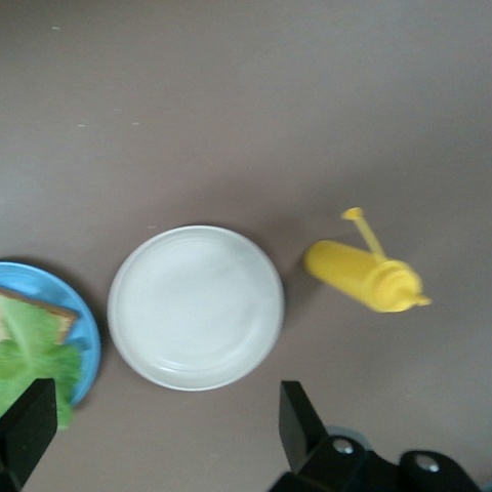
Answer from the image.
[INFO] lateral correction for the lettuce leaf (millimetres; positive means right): -173
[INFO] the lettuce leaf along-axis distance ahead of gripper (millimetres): 256
